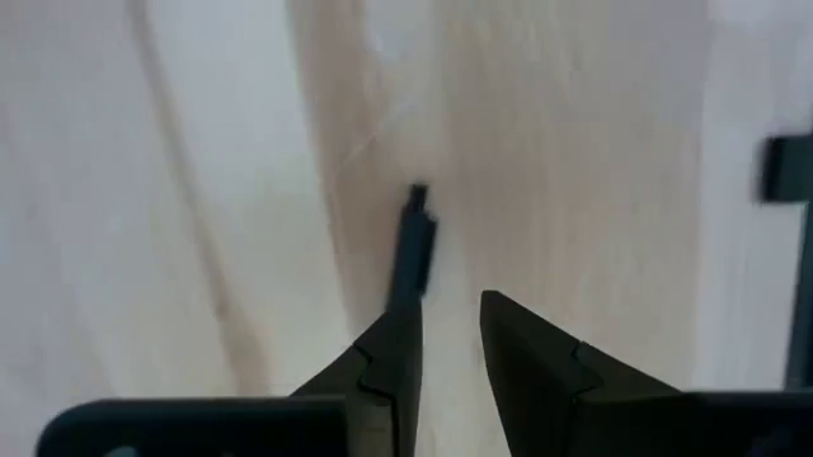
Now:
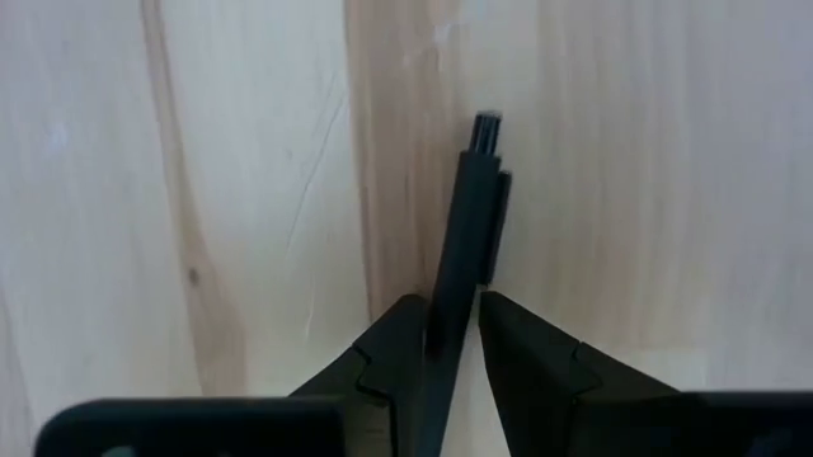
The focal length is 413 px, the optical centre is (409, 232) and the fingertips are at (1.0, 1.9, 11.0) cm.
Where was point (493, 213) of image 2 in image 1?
[424, 244]
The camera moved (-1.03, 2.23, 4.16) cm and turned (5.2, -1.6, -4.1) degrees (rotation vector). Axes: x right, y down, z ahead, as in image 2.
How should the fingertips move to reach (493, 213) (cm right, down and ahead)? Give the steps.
In image 1: (424, 244)
Lens distortion: small
Without the rotation = (424, 244) rotated by (-5.2, 1.6, 4.1) degrees = (433, 283)
Disparity in y = 283 − 213 = 70 px
Pixels from centre = 283 − 232 = 51 px
Depth = (focal length × move down − pixels from centre × move ahead) ÷ disparity = (413 × 2.23 − 51 × 4.16) ÷ 70 = (920.99 − 212.16) ÷ 70 = 708.83 ÷ 70 = 10.1 cm
Right of the camera = (x − centre x) × depth ÷ focal length = (493 − 409) × 10.1 ÷ 413 = 2.1 cm
Down from the camera = (y − centre y) × depth ÷ focal length = (213 − 232) × 10.1 ÷ 413 = -0.5 cm
Offset = (right, down, depth) − fingertips = (2.1, -0.5, 10.1) − (1.0, 1.9, 11.0) = (1.1, -2.4, -0.9) cm
Is that point where the fingertips would close? no
